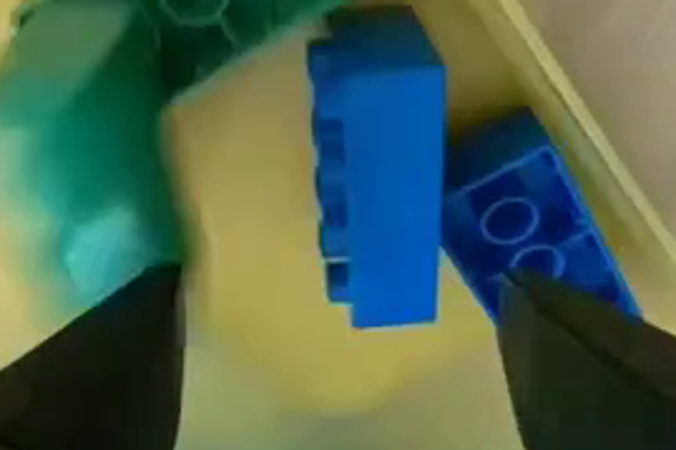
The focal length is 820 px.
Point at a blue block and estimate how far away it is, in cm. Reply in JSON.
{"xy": [378, 71], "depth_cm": 14.4}
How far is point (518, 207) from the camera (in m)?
0.17
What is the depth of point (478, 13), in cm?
17.7
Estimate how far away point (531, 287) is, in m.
0.10
